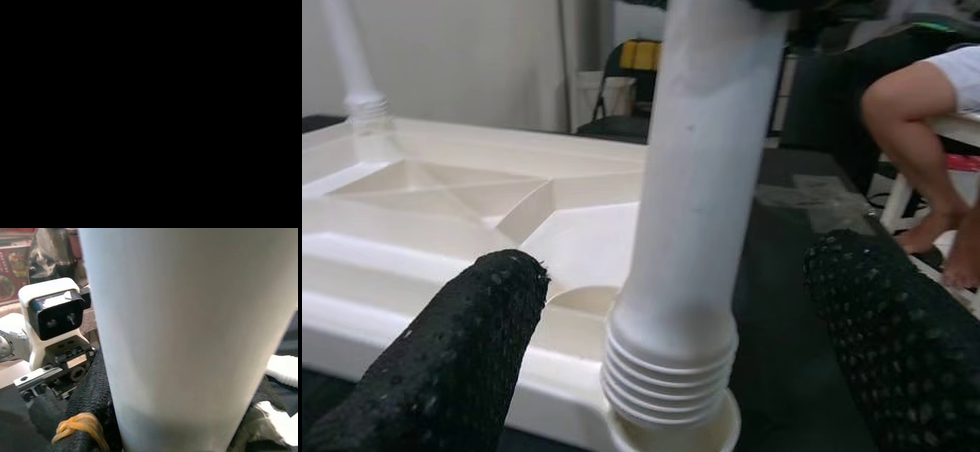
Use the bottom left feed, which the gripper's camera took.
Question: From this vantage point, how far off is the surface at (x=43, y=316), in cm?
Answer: Around 16 cm.

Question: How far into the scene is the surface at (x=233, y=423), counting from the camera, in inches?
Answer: I'd say 3 in.

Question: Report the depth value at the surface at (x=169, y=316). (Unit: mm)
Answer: Its depth is about 42 mm.

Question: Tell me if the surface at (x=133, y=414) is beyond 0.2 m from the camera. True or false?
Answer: false

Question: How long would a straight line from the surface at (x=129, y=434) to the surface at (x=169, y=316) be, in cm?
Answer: Around 4 cm.

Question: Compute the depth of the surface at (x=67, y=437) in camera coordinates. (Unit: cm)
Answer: It's 6 cm away.

